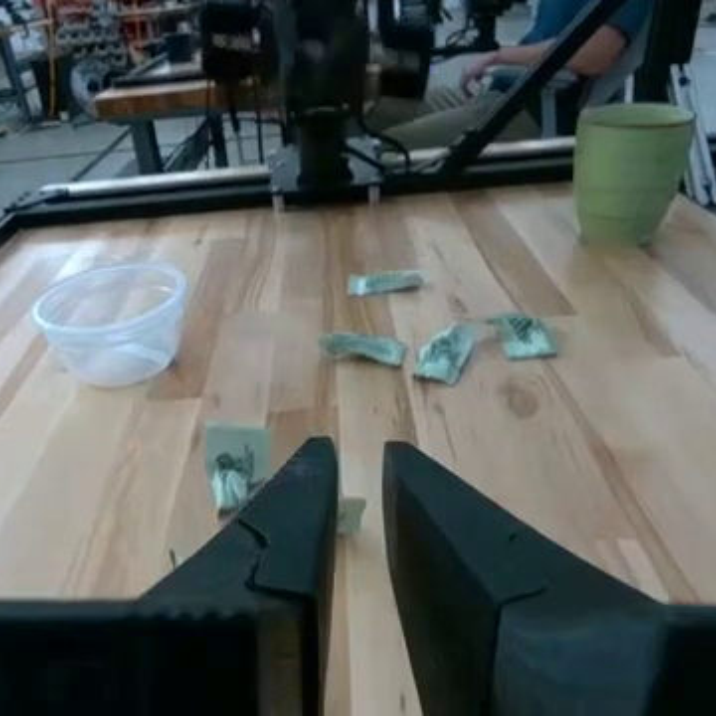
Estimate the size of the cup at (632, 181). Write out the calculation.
Physical size ≈ 11.9 cm
Opposite edges: (629, 243), (636, 104)
Size in the image = √((636 - 629)² + (243 - 104)²) = 139 px
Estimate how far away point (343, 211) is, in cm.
69.2
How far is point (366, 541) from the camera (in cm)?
29.6
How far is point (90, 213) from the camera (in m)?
0.747
